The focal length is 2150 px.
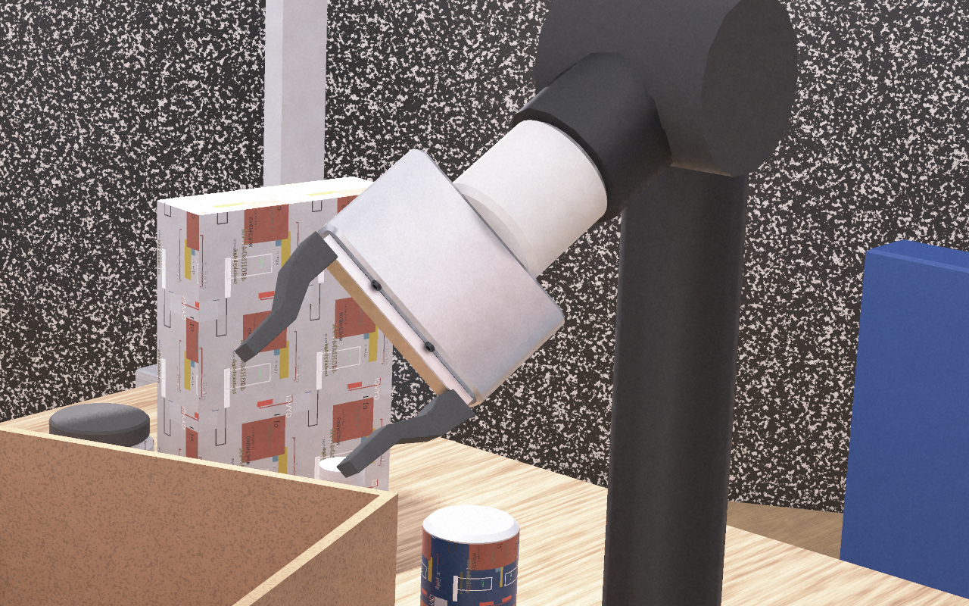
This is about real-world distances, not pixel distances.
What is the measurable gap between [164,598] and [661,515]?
46.1 centimetres

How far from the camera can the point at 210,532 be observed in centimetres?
141.4

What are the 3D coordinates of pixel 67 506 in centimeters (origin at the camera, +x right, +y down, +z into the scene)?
(-28.1, 13.7, 145.1)

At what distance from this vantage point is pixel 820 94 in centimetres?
416.0

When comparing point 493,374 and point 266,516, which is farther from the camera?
point 266,516

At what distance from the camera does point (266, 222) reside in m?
1.53

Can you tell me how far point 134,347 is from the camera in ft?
15.06

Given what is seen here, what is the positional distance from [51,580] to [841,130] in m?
2.92

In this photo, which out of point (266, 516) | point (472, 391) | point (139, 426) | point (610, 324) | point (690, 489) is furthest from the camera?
point (610, 324)

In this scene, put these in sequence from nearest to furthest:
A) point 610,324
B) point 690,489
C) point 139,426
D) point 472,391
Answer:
point 472,391, point 690,489, point 139,426, point 610,324

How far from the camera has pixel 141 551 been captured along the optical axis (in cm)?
143.8

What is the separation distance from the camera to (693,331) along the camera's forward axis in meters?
1.08

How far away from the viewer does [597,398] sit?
4.40m

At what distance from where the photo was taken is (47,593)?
147.4 cm

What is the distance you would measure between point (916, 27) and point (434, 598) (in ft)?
9.41

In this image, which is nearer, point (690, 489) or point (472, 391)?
point (472, 391)

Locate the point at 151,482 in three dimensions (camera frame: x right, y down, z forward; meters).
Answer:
(-0.220, 0.119, 1.422)

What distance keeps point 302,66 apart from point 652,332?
3285 millimetres

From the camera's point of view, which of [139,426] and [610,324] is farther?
[610,324]

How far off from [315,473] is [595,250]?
275.0cm

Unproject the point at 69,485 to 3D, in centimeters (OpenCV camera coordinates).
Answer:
(-27.9, 12.3, 144.7)

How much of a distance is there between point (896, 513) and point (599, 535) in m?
0.68

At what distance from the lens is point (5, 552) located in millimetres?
1479
